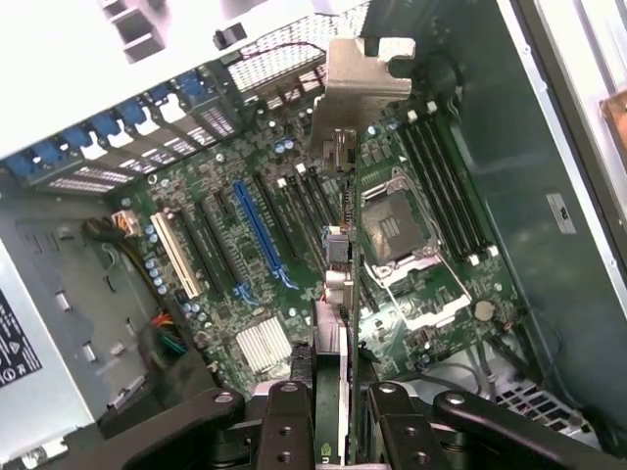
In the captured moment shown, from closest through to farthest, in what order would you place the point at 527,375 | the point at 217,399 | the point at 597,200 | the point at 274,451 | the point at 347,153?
the point at 274,451, the point at 217,399, the point at 347,153, the point at 597,200, the point at 527,375

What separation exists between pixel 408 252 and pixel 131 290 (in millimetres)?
259

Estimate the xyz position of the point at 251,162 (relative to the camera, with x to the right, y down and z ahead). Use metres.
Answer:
(-0.059, -0.074, 0.371)

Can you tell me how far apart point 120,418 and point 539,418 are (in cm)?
34.2

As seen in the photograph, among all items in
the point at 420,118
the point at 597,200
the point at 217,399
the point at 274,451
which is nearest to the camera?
the point at 274,451

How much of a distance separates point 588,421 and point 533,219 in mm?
189

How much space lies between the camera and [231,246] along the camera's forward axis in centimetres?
37.4

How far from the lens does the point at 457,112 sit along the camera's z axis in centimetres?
34.7

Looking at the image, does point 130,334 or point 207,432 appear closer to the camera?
point 207,432

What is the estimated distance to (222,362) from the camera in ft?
1.249

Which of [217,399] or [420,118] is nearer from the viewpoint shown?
[217,399]

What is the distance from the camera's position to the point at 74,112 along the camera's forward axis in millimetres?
216

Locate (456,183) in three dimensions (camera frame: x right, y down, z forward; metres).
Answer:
(0.138, -0.054, 0.371)

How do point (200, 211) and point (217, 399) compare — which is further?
point (200, 211)

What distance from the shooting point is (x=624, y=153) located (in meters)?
0.394

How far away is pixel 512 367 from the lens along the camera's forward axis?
0.404 m

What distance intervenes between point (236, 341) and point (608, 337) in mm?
304

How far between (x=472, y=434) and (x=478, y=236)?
12.27 inches

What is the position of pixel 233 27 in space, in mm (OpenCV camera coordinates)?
(-45, -120, 217)

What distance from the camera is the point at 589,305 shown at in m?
0.272

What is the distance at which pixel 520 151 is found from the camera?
274 mm

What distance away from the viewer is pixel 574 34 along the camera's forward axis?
391 millimetres

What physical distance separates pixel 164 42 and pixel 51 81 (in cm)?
11.9
